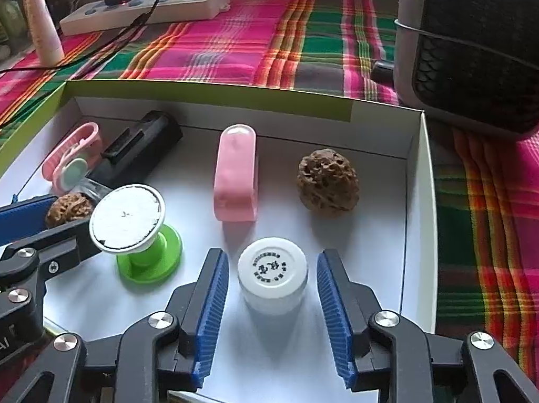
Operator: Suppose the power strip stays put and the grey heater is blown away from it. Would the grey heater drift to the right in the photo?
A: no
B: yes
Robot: B
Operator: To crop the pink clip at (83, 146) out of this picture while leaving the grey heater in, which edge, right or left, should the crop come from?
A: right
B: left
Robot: B
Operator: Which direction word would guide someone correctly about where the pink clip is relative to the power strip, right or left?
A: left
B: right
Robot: A
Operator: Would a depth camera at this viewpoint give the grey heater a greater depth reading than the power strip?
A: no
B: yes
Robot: A
